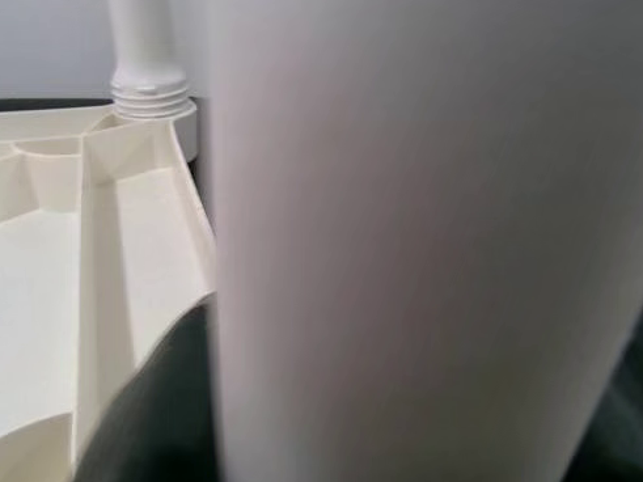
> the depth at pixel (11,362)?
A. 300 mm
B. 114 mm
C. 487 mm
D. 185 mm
D
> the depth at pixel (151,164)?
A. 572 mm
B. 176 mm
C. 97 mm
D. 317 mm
D
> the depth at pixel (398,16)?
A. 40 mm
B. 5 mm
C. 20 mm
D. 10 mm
A
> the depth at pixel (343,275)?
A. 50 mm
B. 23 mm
A
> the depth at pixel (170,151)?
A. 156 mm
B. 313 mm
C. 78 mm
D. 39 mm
B
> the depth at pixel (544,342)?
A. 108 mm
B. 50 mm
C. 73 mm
B
